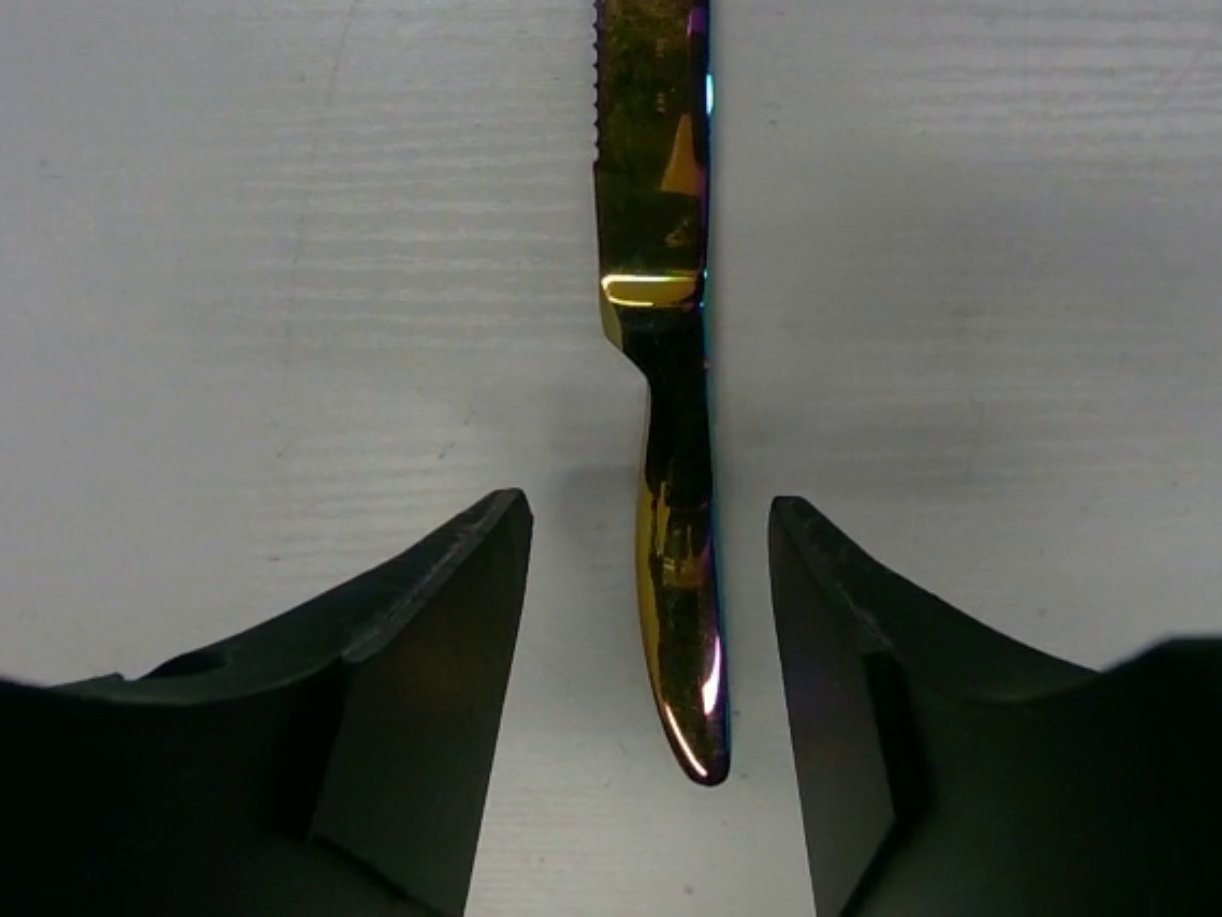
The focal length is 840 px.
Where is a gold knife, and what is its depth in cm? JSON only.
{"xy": [651, 170], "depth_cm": 14.0}
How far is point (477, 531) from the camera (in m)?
0.12
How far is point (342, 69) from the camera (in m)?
0.14
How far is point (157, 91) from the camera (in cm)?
14.0
